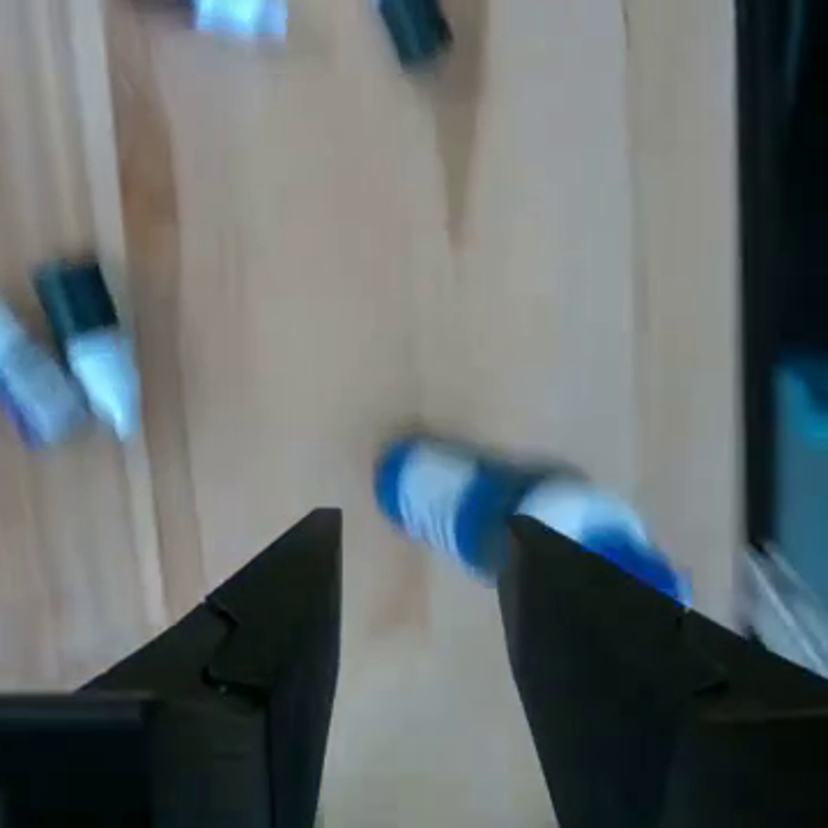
Compared with the jaws, the cap at pixel x=72, y=290 is off to the left.
For the jaws to point directly at the cap at pixel x=72, y=290, the camera frame direction is up.
In camera coordinates, the cap at pixel x=72, y=290 has a depth of 19.3 cm.
